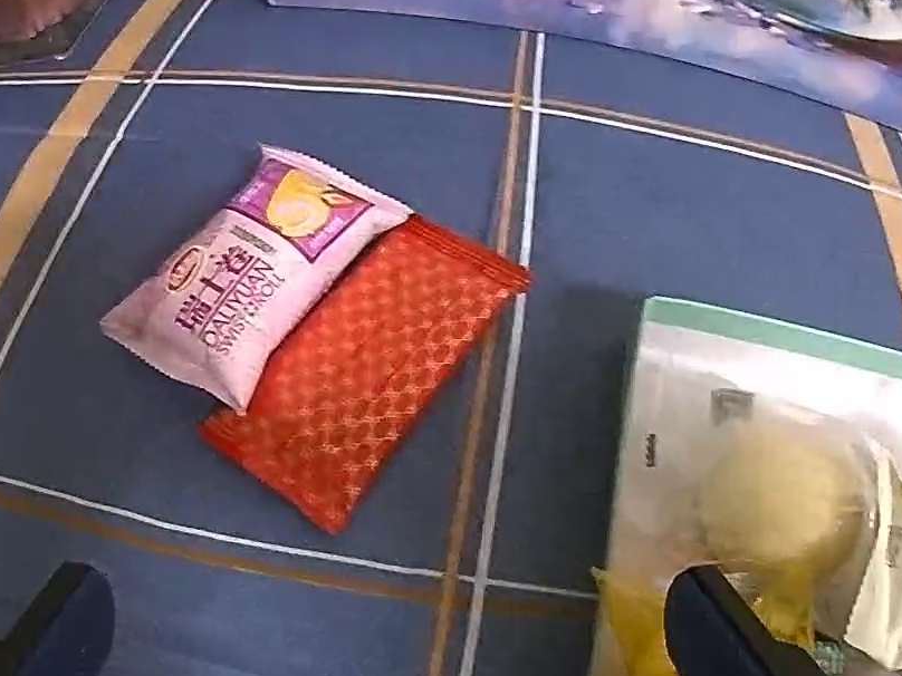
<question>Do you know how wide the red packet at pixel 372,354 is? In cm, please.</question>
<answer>5.4 cm.</answer>
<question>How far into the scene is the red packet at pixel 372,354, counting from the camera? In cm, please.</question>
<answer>23.7 cm.</answer>
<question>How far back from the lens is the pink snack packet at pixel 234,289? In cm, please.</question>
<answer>22.2 cm.</answer>
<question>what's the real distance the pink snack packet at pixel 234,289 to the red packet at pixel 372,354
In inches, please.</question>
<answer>2.1 in.</answer>
